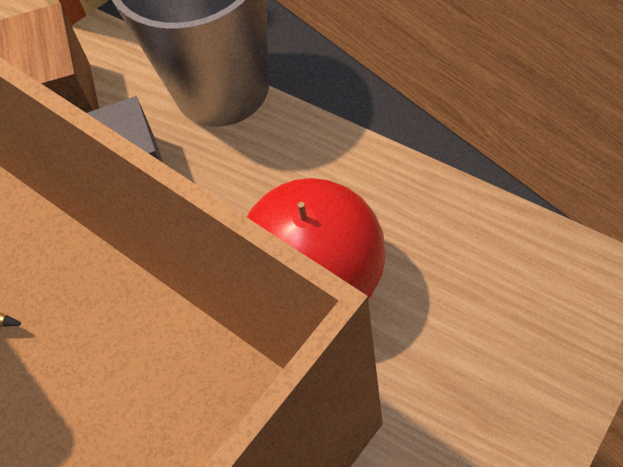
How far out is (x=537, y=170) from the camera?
4.115 ft

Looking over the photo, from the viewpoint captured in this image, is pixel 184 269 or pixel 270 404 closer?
pixel 270 404

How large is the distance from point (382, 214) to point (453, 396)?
8.9 cm

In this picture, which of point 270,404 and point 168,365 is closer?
point 270,404

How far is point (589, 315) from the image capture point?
0.38 metres

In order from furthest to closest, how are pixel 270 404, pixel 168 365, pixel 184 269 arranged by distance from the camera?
pixel 168 365
pixel 184 269
pixel 270 404

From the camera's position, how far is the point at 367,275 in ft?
1.18

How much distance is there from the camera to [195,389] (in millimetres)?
380

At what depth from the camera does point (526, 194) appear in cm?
41.4

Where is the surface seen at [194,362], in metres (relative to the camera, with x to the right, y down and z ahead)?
(-0.049, 0.054, 0.386)

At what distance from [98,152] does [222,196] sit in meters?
0.12

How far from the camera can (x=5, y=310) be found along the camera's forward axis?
0.41 meters

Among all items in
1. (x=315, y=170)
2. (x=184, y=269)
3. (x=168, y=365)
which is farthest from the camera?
(x=315, y=170)

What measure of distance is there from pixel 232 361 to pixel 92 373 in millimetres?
59

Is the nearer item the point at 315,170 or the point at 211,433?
the point at 211,433

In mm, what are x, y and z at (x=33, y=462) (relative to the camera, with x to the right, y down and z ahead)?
(-111, 92, 372)

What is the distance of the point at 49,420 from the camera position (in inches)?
14.98

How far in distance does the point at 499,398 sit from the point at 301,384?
138 mm

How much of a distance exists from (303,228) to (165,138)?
125mm

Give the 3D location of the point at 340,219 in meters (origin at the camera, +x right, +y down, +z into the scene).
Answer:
(0.011, -0.005, 0.355)

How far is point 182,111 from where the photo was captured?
0.45m

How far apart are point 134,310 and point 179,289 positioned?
2.4 cm

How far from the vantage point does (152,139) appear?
415 millimetres
